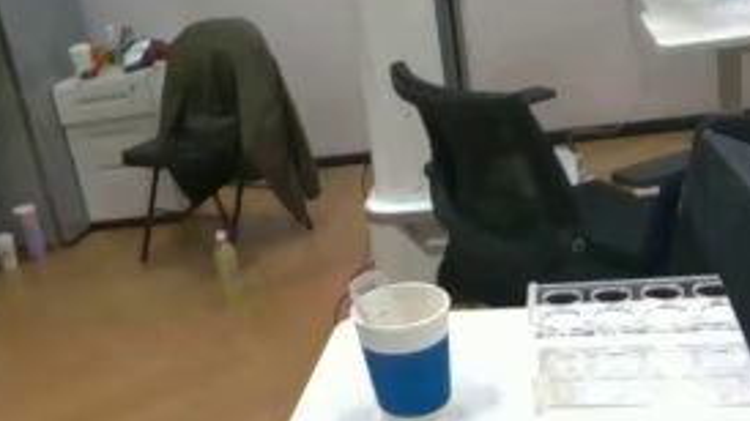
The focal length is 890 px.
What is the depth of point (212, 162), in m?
3.133
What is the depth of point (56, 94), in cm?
339.8
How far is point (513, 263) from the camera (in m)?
1.400
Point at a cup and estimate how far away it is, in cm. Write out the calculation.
Location: (401, 310)
Edges: (398, 285), (404, 416)
Size in pixels = √((404 - 398)² + (416 - 285)²) = 131 px
True size ≈ 10.4 cm
Depth = focal length · true size / size in pixels = 890 · 10.4 / 131 = 70.7 cm
